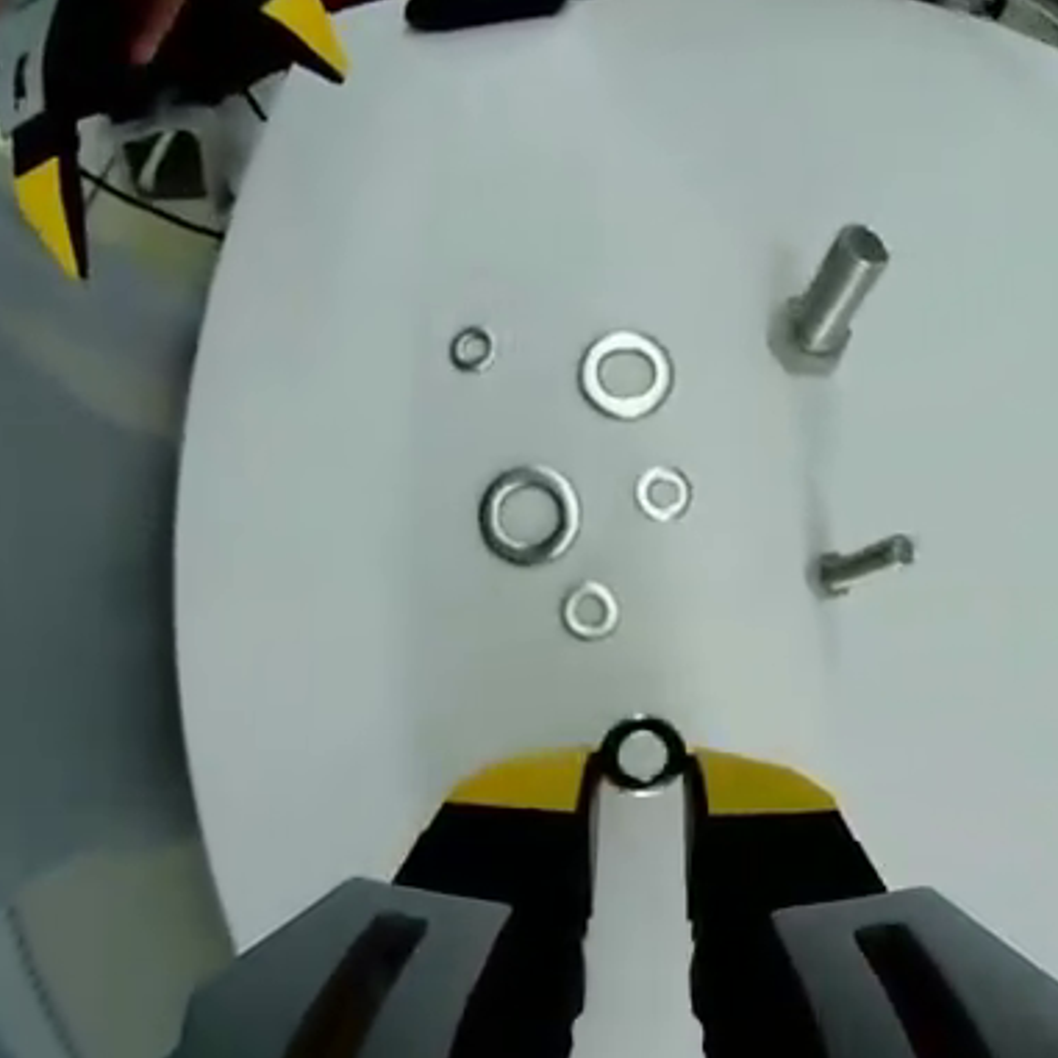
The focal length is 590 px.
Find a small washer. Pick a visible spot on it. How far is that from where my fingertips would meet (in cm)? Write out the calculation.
Where the fingertips would meet: at (635, 766), depth: about 12.5 cm
Small washer: at (617, 345), depth: about 21.9 cm
Forward = object depth - fingertip depth = 21.9 - 12.5 = 9.4 cm
Right of the fingertips: about -0.4 cm
Down from the fingertips: about -11.9 cm
Straight-line distance = sqrt(forward^2 + right^2 + down^2) = sqrt(9.4^2 + (-0.4)^2 + (-11.9)^2) = 15.2 cm
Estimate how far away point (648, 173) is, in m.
0.24
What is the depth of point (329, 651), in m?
0.19
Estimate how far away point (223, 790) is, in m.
0.17
